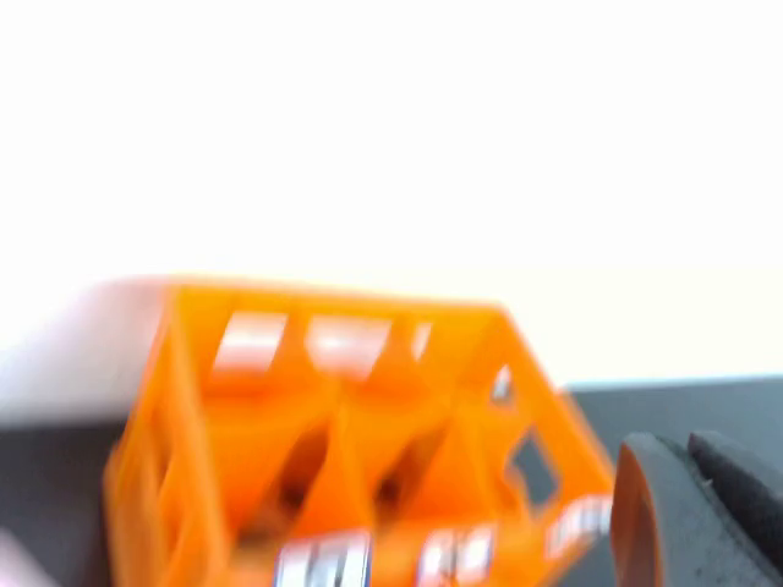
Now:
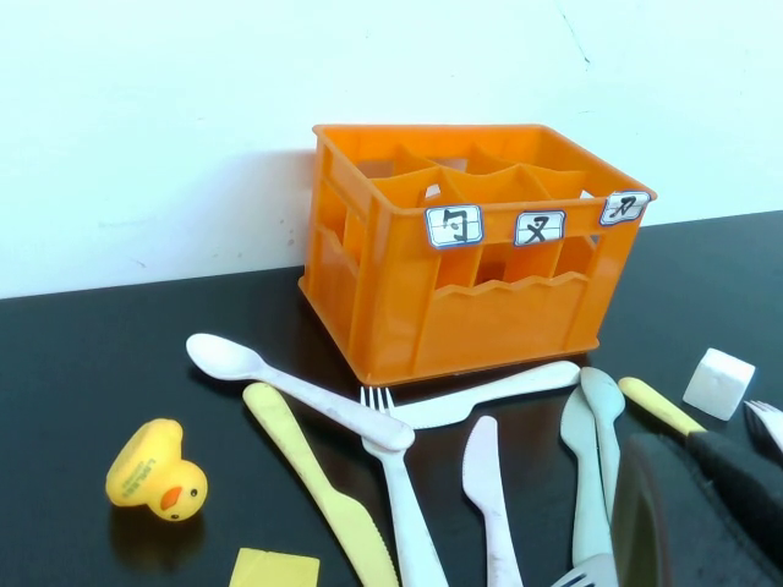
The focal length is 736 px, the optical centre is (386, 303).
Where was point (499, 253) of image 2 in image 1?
hidden
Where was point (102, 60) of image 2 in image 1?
out of view
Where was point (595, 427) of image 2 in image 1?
out of view
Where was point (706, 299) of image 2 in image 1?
hidden
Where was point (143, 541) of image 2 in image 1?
out of view
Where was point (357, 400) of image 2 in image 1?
out of view
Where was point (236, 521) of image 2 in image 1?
out of view
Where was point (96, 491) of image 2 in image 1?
out of view
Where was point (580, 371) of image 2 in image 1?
out of view
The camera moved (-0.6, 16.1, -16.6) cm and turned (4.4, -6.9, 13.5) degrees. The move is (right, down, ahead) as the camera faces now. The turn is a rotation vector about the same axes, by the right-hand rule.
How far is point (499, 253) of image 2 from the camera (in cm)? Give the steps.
In image 1: hidden, so can't triangulate
Depth by eye ≈ 49.5 cm
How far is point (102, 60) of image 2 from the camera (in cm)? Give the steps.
In image 1: out of view, so can't triangulate
Depth by eye ≈ 47.7 cm
